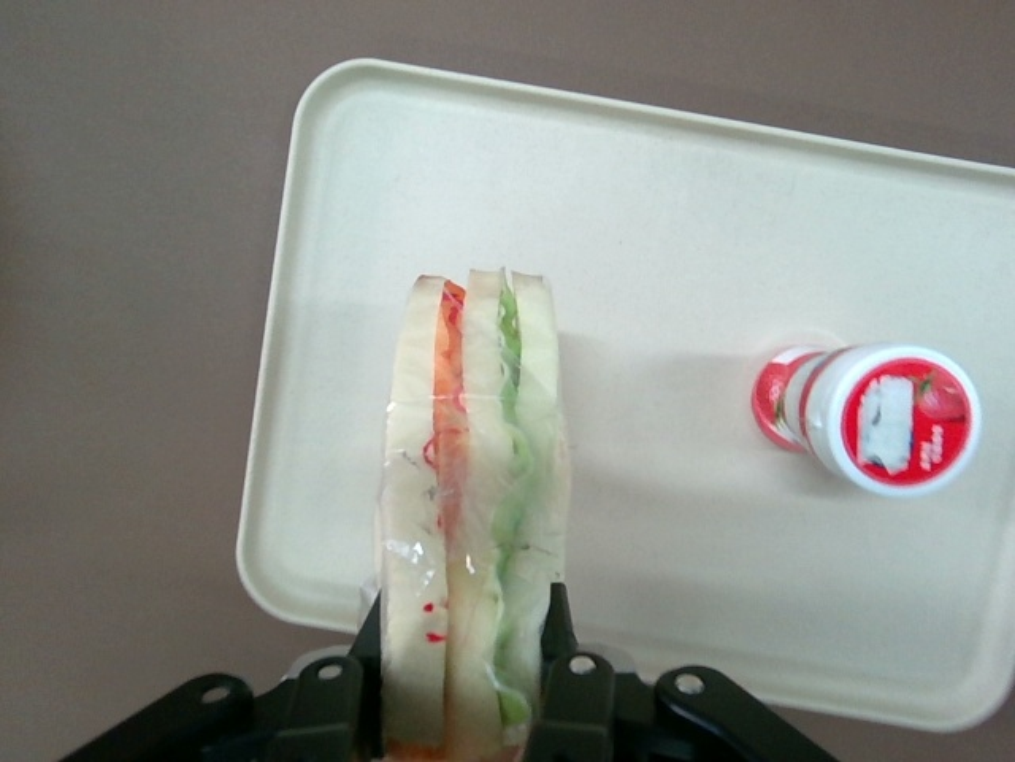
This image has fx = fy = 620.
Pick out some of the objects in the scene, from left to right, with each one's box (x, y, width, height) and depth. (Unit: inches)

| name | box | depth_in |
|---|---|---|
| white tray | [238, 60, 777, 669] | 11.2 |
| red and white bottle | [752, 343, 230, 152] | 8.3 |

